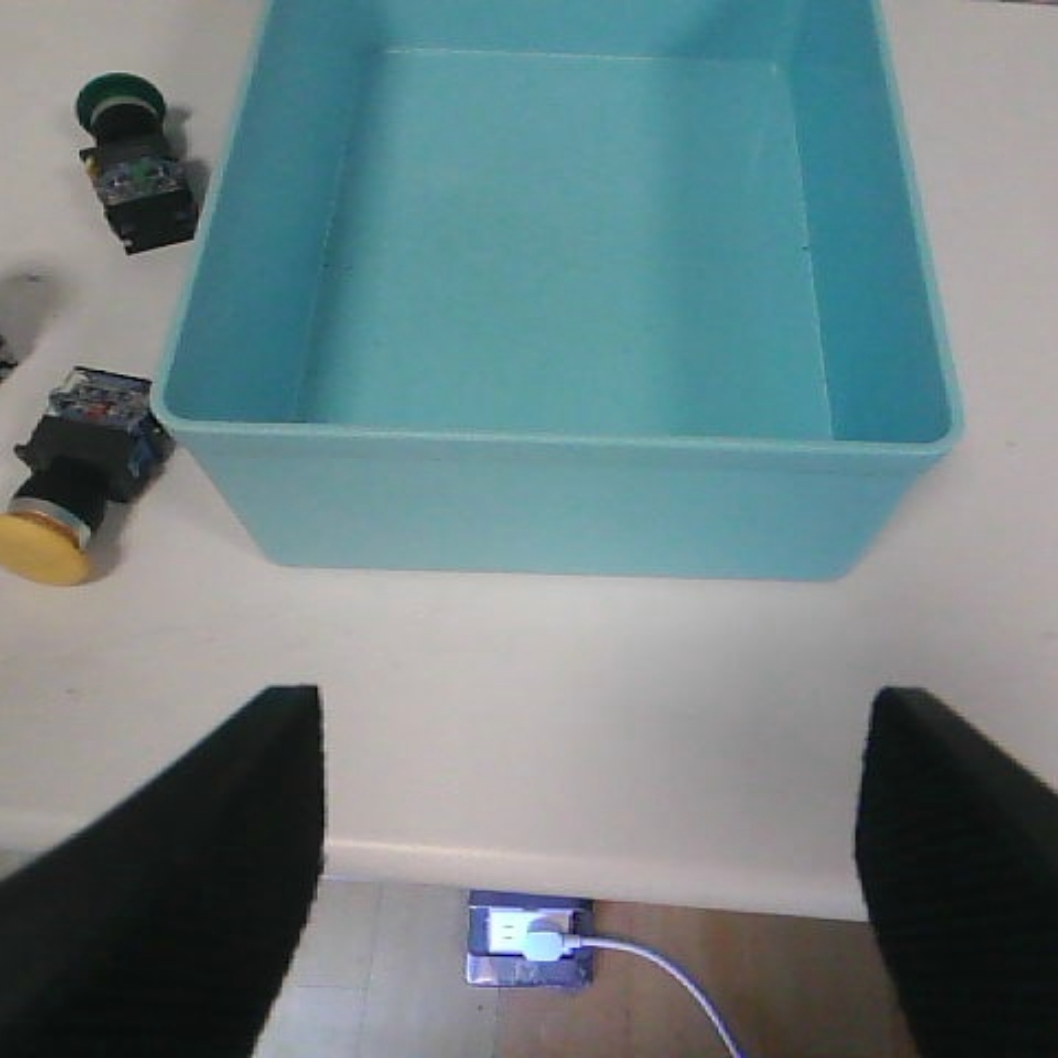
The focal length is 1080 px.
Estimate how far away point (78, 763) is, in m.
0.366
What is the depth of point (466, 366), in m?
0.452
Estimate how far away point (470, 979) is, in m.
1.084
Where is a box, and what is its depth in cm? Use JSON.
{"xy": [563, 285], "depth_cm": 47.7}
